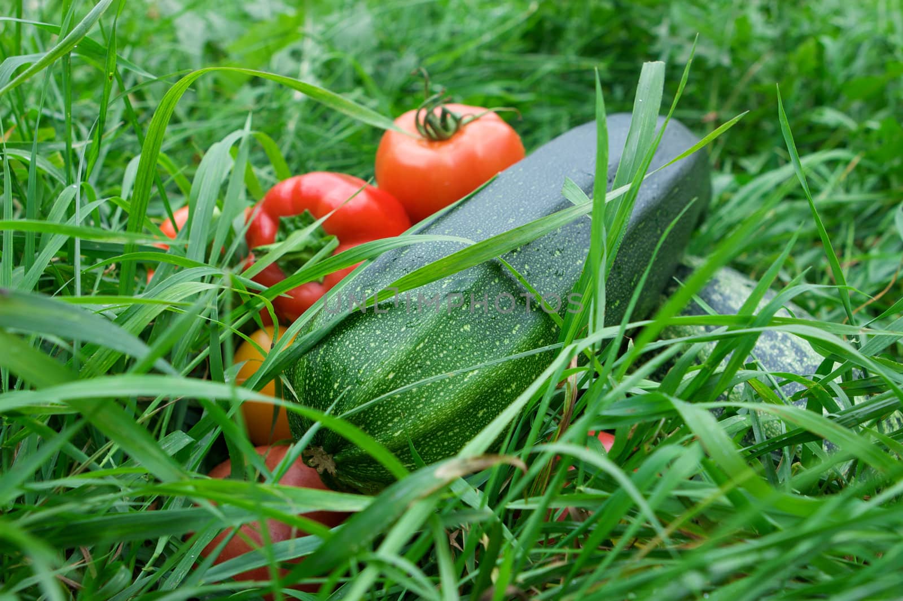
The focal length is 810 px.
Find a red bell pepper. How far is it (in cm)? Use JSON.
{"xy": [335, 229], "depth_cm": 38.8}
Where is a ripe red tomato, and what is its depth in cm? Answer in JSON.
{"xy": [445, 159], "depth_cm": 41.3}
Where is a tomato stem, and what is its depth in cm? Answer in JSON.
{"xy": [445, 114], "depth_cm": 42.1}
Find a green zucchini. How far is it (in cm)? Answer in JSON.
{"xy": [482, 328], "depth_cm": 31.5}
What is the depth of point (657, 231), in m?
0.383
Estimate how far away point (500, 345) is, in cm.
31.4
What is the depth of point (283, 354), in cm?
30.4
